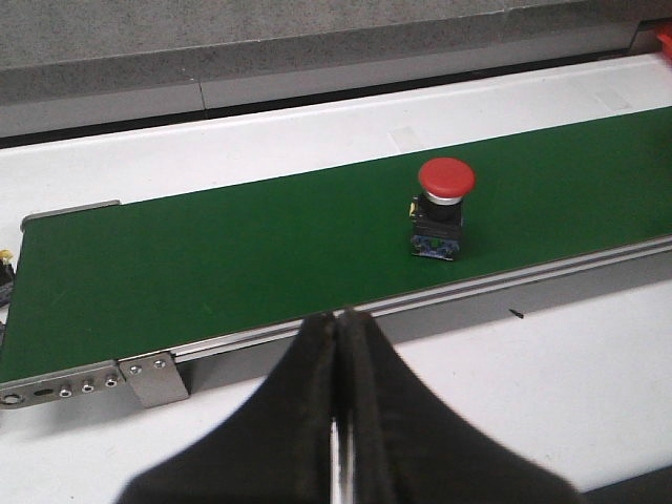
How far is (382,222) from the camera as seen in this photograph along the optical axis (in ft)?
1.381

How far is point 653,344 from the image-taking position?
417 mm

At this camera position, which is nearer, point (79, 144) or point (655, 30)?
point (79, 144)

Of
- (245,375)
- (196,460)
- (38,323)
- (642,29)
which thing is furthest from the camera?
(642,29)

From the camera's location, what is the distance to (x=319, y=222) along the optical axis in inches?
16.62

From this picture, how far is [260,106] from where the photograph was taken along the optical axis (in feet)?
2.107

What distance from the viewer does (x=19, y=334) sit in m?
0.353

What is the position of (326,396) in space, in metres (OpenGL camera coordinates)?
(-0.002, -0.027, -0.083)

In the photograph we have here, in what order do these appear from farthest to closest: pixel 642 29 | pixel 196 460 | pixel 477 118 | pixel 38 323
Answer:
pixel 642 29
pixel 477 118
pixel 38 323
pixel 196 460

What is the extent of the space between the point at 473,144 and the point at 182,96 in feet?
1.113

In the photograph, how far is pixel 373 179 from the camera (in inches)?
17.95

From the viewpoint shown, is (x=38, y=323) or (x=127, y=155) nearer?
(x=38, y=323)

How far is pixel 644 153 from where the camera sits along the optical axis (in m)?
0.468

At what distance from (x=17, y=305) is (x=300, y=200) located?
22.3 centimetres

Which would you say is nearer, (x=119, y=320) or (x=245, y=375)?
(x=119, y=320)

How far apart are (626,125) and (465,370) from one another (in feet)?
0.941

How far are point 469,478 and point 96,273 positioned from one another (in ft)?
1.253

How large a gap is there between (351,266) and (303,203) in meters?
0.079

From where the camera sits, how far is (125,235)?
414mm

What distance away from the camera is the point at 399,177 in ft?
1.497

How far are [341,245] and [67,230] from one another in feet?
0.724

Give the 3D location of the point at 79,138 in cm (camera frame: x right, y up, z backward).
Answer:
(-29.9, 10.5, -60.2)

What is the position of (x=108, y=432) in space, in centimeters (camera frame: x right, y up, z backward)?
(-16.5, -14.7, -37.7)
